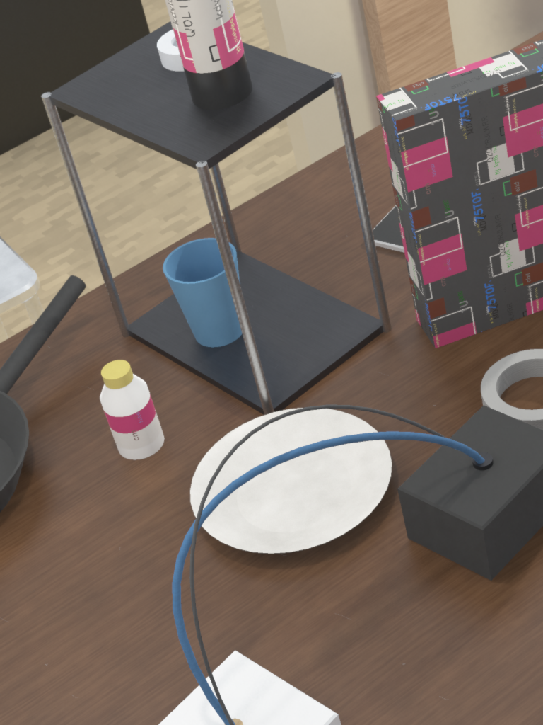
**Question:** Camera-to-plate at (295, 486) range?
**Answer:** about 1.50 metres

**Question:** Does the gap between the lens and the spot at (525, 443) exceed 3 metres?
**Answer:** no

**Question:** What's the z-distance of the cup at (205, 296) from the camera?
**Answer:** about 1.63 metres

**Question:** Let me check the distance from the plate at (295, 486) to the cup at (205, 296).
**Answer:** about 0.25 metres

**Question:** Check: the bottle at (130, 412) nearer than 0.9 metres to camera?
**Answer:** no

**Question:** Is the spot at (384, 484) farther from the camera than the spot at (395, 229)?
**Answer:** no

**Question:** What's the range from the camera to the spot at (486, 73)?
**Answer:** about 1.48 metres

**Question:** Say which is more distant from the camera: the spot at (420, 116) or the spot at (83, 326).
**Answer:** the spot at (83, 326)

